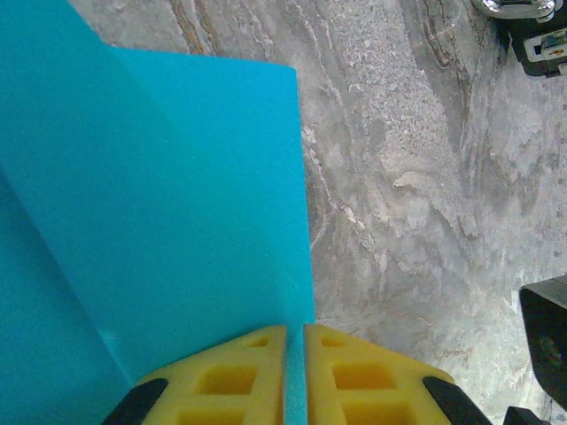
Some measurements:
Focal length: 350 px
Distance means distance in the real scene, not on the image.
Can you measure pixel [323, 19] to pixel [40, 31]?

8.0 cm.

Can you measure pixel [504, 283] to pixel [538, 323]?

19.2 cm.

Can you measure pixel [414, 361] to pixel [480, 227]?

19.7 cm.

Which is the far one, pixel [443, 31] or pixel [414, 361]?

Pixel [443, 31].

